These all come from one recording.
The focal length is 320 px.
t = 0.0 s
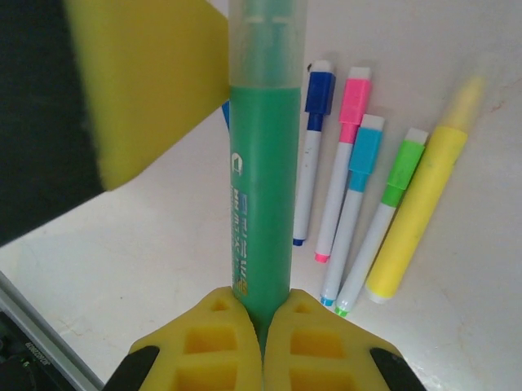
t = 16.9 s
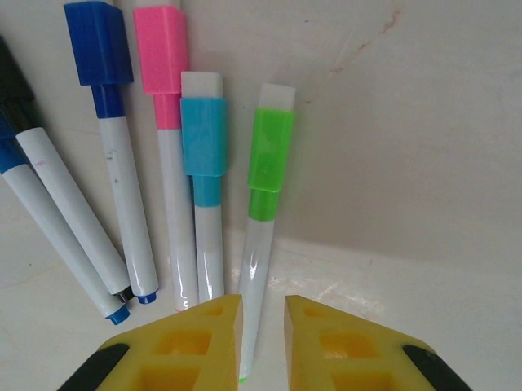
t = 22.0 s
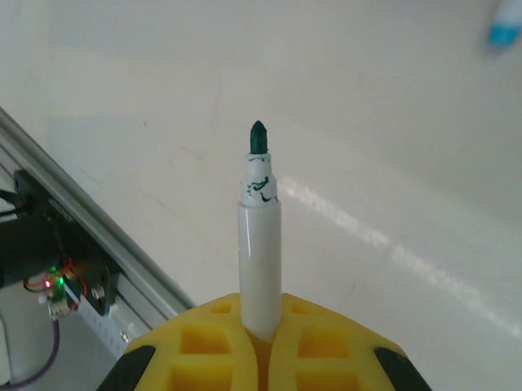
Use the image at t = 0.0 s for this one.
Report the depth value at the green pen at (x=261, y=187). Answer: The camera is 70 millimeters from the green pen at (x=261, y=187).
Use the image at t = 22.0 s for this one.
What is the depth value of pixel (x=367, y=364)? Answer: 57 millimeters or so.
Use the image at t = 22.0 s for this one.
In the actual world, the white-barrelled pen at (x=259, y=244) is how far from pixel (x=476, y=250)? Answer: ~102 millimeters
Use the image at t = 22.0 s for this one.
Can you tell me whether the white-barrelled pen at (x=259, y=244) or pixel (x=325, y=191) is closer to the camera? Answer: Should be the white-barrelled pen at (x=259, y=244).
